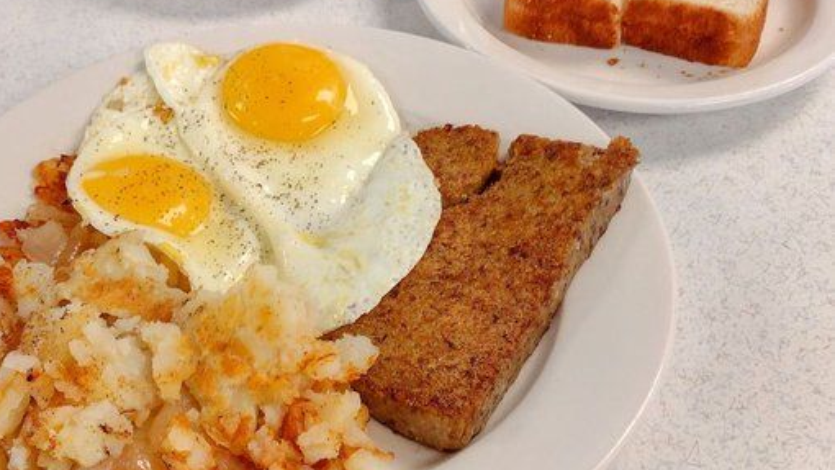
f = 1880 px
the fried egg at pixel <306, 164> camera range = 684mm.
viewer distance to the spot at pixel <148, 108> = 695mm.
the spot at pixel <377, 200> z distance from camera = 674mm.
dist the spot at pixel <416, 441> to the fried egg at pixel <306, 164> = 118mm.
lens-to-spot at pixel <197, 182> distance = 674mm.
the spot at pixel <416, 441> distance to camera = 622mm.
